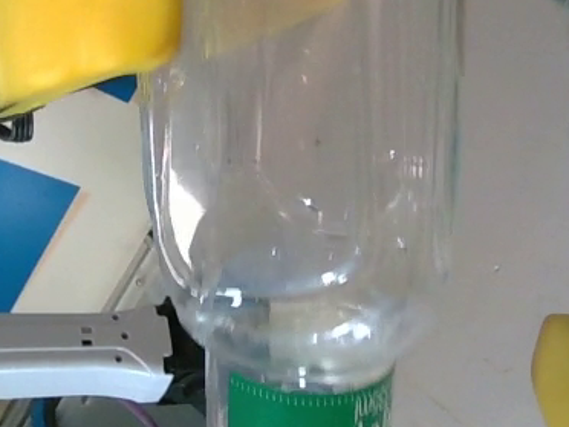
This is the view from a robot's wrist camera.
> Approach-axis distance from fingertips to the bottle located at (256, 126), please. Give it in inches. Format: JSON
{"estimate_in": 0.8}
